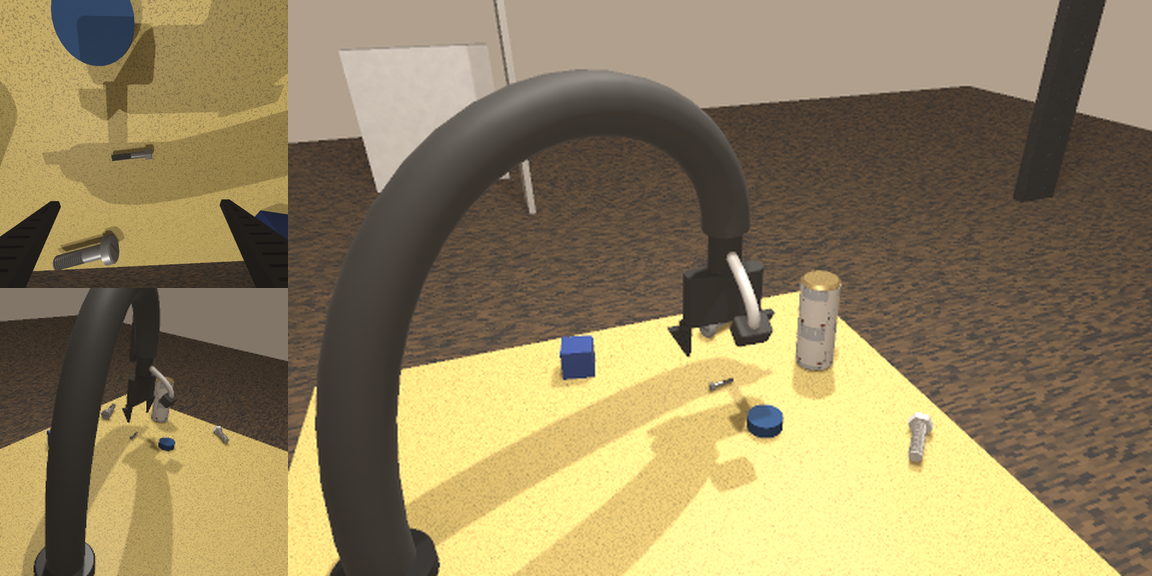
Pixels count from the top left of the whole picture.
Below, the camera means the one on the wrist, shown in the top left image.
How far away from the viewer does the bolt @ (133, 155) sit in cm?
It's roughly 14.5 centimeters from the lens.
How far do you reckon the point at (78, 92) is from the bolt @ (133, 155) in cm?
The distance is about 6.5 centimeters.
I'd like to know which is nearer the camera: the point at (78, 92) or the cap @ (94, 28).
The closer one is the cap @ (94, 28).
